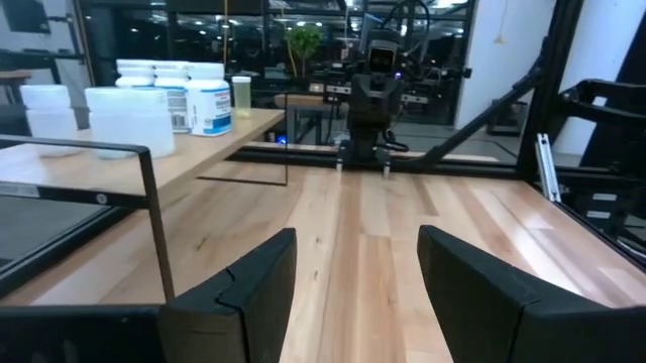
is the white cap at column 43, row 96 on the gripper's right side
No.
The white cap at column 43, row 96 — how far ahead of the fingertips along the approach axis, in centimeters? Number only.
19.0
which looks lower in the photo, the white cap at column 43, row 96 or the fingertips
The fingertips.
